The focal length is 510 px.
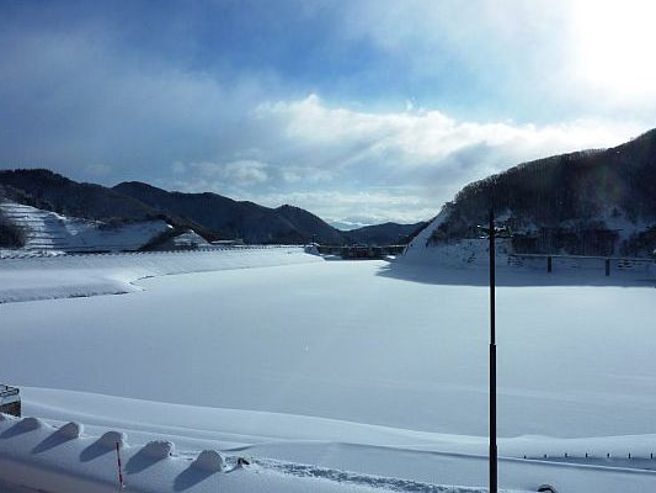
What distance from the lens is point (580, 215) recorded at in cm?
7574

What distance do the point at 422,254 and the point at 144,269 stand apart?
1383 inches

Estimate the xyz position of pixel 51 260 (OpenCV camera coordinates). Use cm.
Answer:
(-2000, 103, 3653)

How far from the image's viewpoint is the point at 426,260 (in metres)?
61.9

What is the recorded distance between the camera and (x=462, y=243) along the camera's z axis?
195 ft

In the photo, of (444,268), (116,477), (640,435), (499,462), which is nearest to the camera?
(116,477)

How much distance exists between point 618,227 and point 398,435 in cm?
7261

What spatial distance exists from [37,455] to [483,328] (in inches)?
613

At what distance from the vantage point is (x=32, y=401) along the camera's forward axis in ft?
33.2

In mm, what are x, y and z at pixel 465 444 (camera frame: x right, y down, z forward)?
(2170, 3112, 8029)

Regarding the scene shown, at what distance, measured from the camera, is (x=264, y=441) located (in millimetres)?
8045

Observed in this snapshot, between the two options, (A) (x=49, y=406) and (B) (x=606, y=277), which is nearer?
(A) (x=49, y=406)

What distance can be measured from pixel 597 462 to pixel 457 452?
6.32ft

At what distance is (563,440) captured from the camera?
819 centimetres

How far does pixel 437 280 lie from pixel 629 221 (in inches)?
1783

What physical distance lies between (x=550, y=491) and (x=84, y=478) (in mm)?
5052

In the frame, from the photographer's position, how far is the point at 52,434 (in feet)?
19.3

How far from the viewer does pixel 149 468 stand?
517 centimetres

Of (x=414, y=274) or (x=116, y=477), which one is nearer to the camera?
(x=116, y=477)

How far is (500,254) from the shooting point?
180ft

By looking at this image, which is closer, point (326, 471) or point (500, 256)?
point (326, 471)

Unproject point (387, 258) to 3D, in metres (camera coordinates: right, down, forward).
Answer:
(8.21, 1.63, 70.83)

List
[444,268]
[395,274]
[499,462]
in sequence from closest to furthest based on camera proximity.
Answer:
[499,462], [395,274], [444,268]
